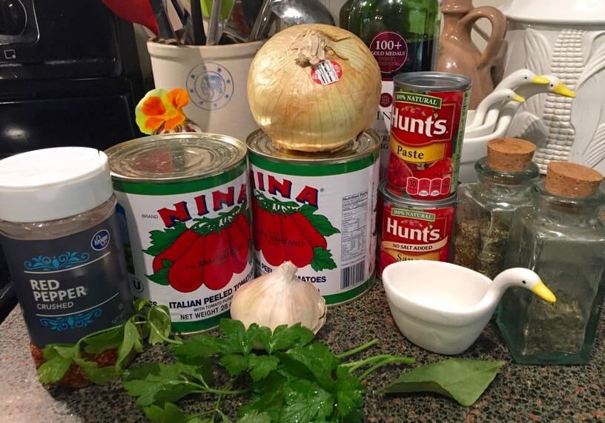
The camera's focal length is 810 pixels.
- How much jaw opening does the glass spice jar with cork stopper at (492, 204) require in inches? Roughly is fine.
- About 2 inches.
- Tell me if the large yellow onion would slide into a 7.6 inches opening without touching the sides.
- Yes.
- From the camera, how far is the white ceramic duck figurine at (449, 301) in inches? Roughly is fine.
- About 24 inches.
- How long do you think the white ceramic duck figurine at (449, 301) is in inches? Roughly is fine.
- About 5 inches.
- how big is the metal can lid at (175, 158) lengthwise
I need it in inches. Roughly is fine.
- About 4 inches.
